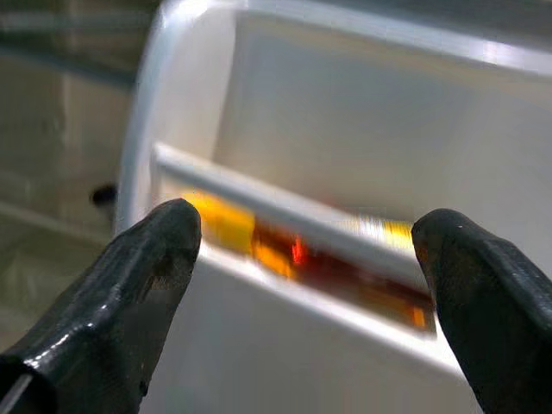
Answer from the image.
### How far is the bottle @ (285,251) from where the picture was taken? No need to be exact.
170 mm

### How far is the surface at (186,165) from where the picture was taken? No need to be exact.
164 mm

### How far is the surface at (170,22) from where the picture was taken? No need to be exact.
160 mm

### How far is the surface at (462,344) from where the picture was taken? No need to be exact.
77 mm

